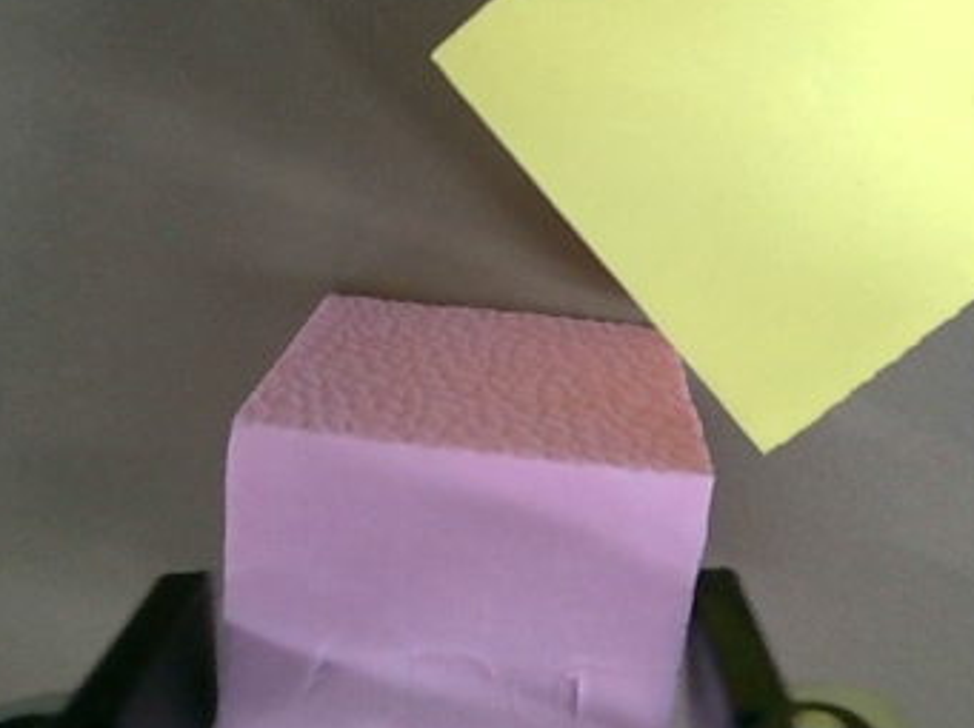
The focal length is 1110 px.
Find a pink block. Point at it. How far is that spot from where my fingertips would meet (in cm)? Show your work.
Where the fingertips would meet: at (448, 615), depth ≈ 16.4 cm
Pink block: at (472, 486), depth ≈ 13.0 cm
Ahead = object depth − fingertip depth = 13.0 − 16.4 = -3.4 cm
Right of the fingertips ≈ 0.5 cm
Down from the fingertips ≈ -2.8 cm
Total distance = √(ahead² + right² + down²) = √((-3.4)² + 0.5² + (-2.8)²) = 4.4 cm
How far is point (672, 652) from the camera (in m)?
0.133
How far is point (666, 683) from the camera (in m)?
0.134
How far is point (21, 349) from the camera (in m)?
0.189
